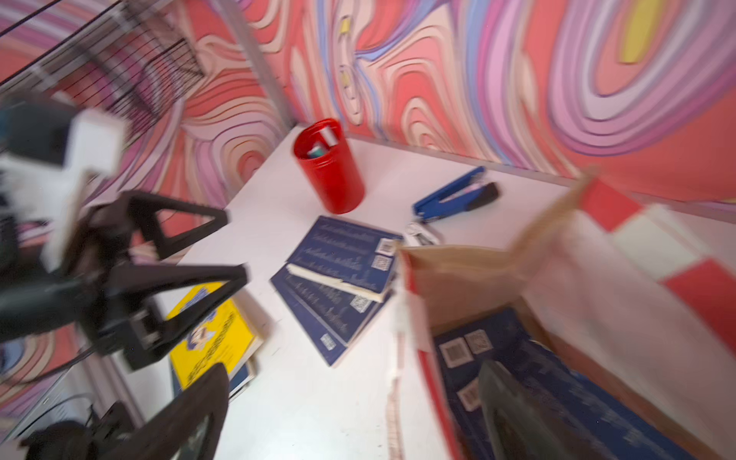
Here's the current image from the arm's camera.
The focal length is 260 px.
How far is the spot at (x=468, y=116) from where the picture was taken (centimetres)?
51.4 cm

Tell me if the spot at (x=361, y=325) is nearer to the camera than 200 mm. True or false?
False

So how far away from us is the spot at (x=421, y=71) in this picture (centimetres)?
50.1 cm

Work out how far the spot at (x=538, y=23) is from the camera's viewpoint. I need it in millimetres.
359 mm

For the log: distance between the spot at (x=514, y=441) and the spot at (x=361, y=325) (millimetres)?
350 mm

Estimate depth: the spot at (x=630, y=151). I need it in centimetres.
40.3 cm

